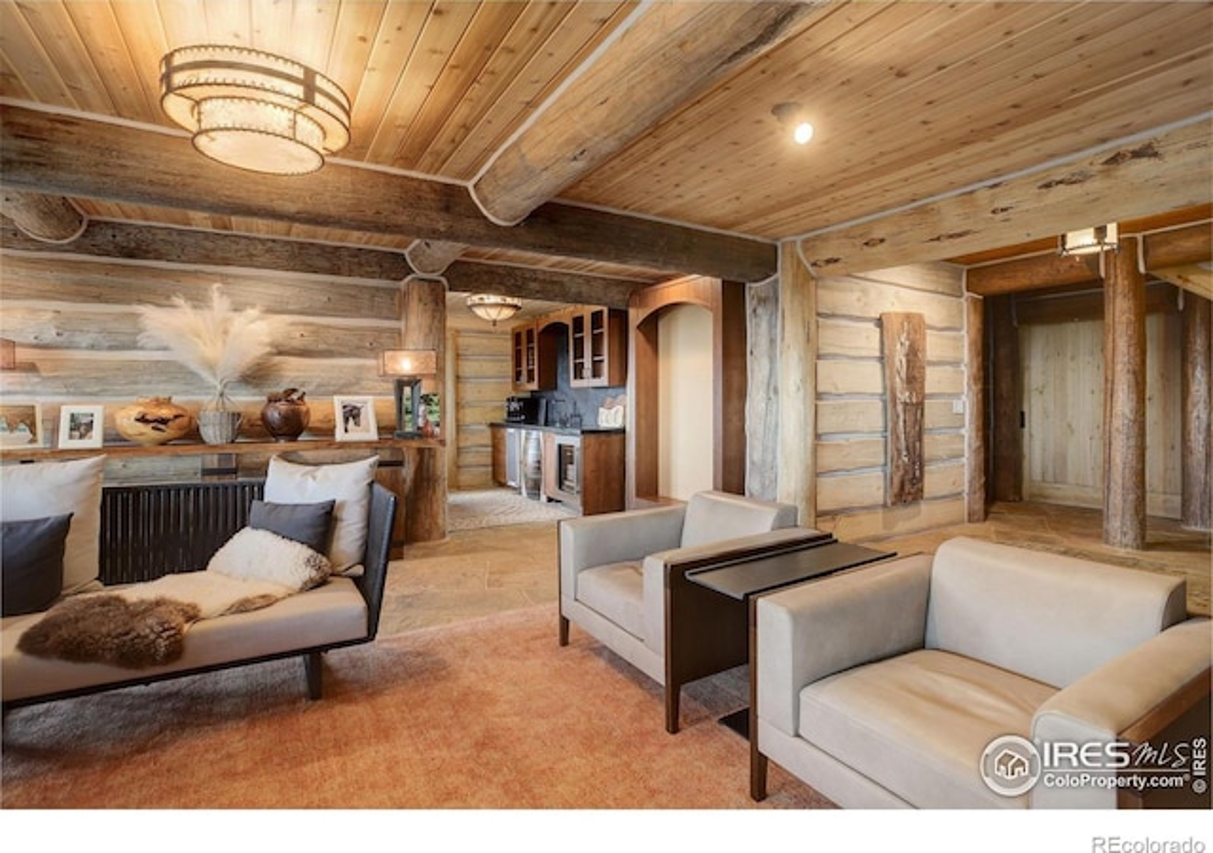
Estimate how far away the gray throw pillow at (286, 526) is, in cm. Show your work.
Endpoints: (247, 525), (334, 525)
True size: about 39.3 cm
Size in pixels = 334 - 247 = 87 px
Focal length: about 580 px
Distance from the camera = focal length * true size / size in pixels = 580 * 39.3 / 87 = 262.0 cm
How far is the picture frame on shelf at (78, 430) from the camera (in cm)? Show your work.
Endpoints: (58, 428), (103, 428)
True size: about 30.2 cm
Size in pixels = 103 - 58 = 45 px
Distance from the camera = focal length * true size / size in pixels = 580 * 30.2 / 45 = 389.2 cm
